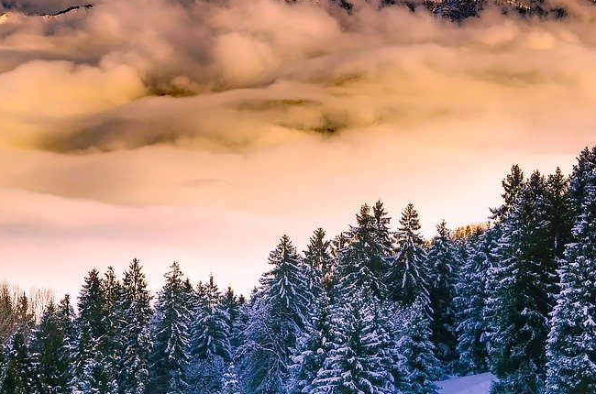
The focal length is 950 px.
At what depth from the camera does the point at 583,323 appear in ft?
238

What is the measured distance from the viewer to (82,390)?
3112 inches

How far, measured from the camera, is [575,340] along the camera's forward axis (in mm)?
72750

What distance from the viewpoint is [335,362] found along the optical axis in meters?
77.6

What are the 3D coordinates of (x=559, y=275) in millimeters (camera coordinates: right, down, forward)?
(20732, 6194, 75400)

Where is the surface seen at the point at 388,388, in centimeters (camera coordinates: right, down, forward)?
(745, 1573, 7902)

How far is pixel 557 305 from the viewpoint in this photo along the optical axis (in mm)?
74238

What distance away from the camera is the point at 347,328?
77949mm

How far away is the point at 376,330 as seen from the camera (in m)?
80.2

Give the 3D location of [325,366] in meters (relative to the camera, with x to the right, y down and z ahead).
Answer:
(2.23, 13.82, 78.53)

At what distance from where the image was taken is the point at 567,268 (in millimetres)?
74435

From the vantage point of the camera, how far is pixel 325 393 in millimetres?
77474
